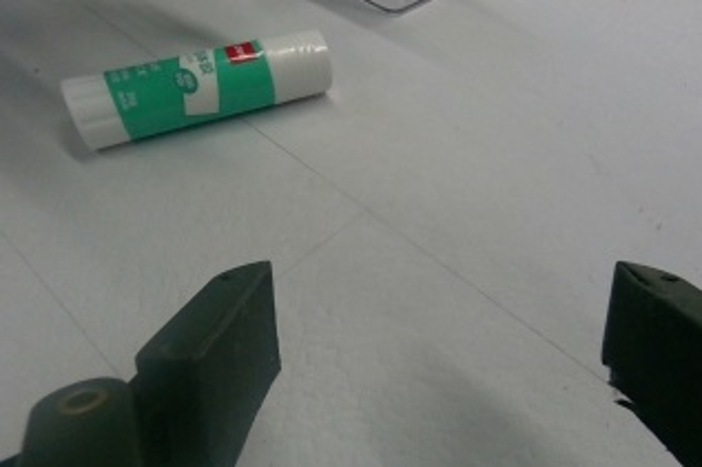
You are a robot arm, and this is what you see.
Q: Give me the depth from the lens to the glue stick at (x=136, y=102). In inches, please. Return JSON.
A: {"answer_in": 6.8}
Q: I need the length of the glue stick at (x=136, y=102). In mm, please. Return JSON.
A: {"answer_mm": 96}
